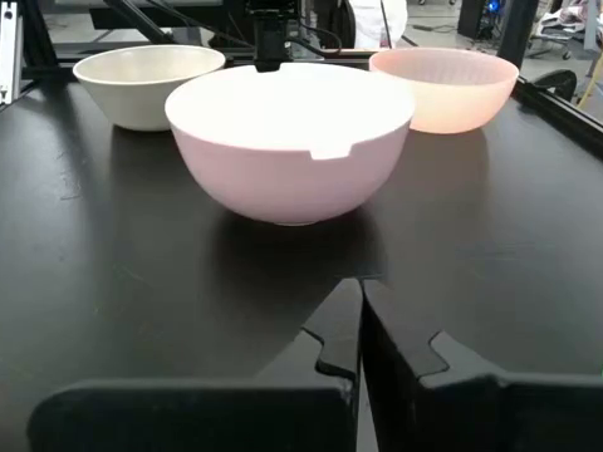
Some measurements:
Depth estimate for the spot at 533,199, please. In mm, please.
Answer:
It's 370 mm away.
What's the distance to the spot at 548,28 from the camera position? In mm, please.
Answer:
It's roughly 3045 mm from the lens.
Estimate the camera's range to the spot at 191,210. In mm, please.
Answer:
Approximately 368 mm.
